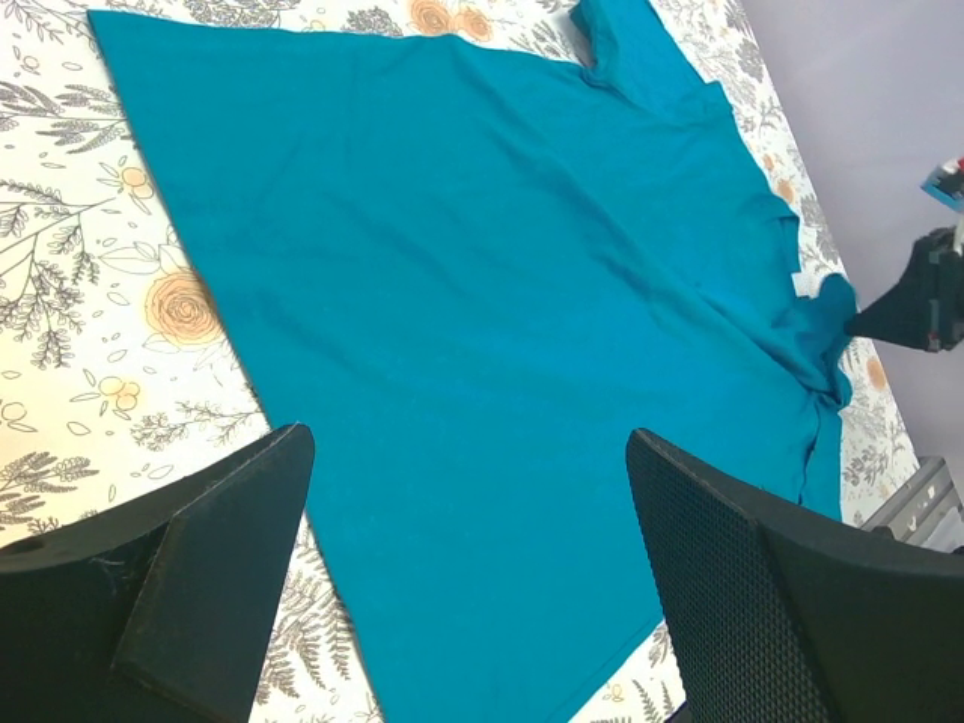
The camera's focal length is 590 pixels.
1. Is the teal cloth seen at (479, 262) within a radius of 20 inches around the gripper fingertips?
Yes
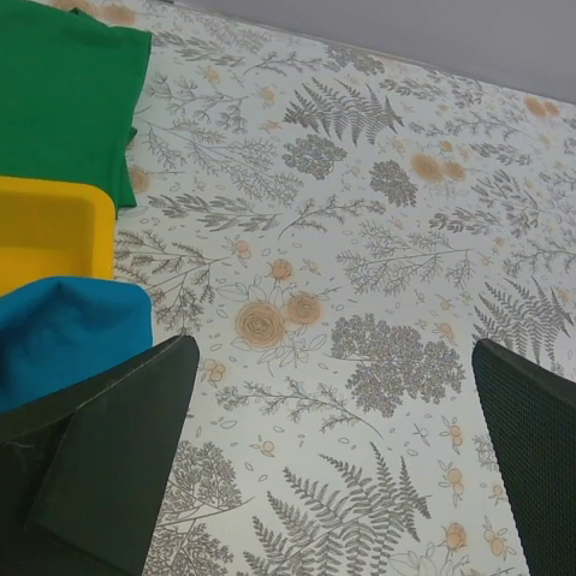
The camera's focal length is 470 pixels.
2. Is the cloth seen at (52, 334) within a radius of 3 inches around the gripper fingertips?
No
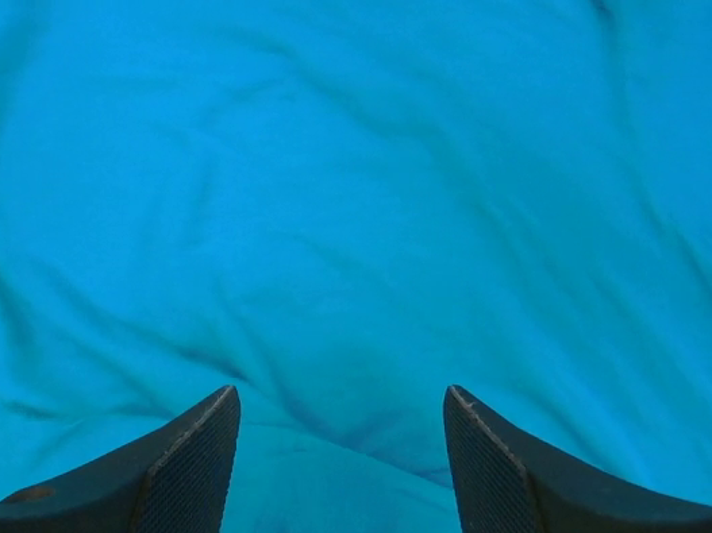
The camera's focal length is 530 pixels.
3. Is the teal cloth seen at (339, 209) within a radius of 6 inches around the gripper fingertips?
Yes
